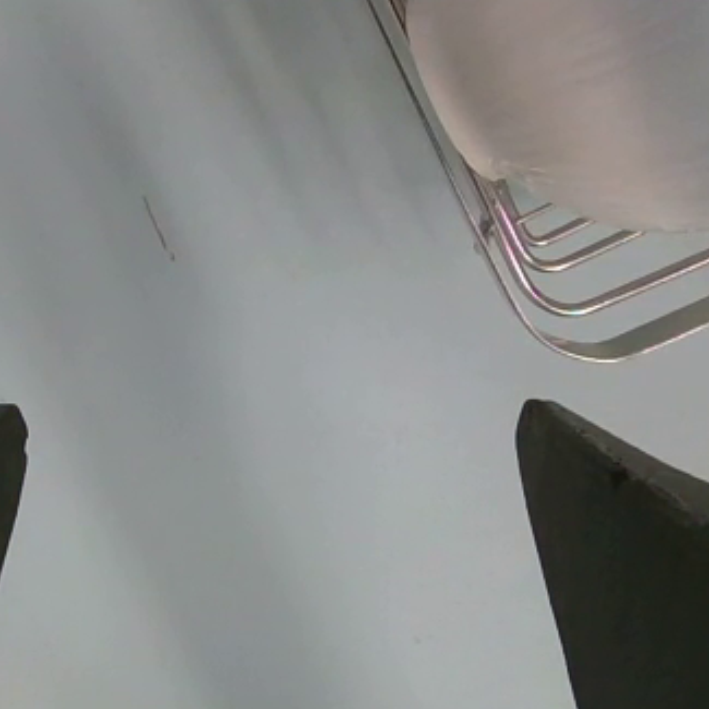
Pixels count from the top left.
- How far does the arm still need to advance before the fingertips are even with the white bowl near (x=587, y=33)? Use centimetres.
- About 6.0 cm, forward only.
- Does the white bowl near (x=587, y=33) lie left or right of the jaws?
- Right.
